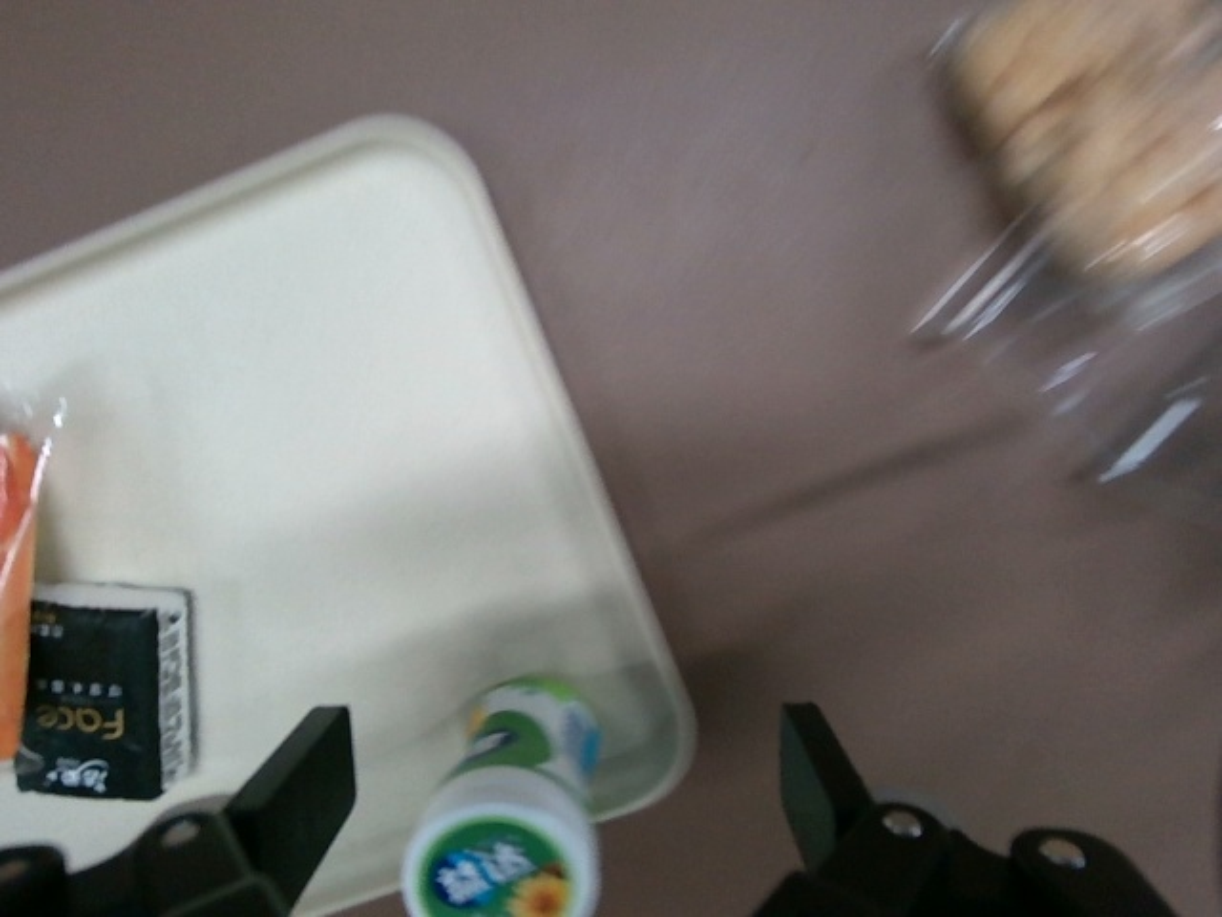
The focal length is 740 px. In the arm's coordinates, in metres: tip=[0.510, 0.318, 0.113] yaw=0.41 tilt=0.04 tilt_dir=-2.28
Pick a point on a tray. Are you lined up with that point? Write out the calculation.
Tray: pixel (325, 434)
Spot straight below the gripper: (607, 554)
Gap right in the picture ≈ -0.102 m
Gap up in the picture ≈ 0.048 m
Picture right, in the arm's axes = (cos(yaw), sin(yaw)) = (cos(0.41), sin(0.41)) = (0.917, 0.399)
Picture up, in the arm's axes = (-sin(yaw), cos(yaw)) = (-0.399, 0.917)
Move = gap right × picture right + gap up × picture up = -0.102 × (0.917, 0.399) + 0.048 × (-0.399, 0.917) = (-0.113, 0.003) m
New position = tip + move = (0.510, 0.318) + (-0.113, 0.003) = (0.397, 0.321) m
Length of the move = √((-0.113)² + 0.003²) = 0.113 m
Lined up (within 0.02 m)? 0.113 ≥ 0.02, so no
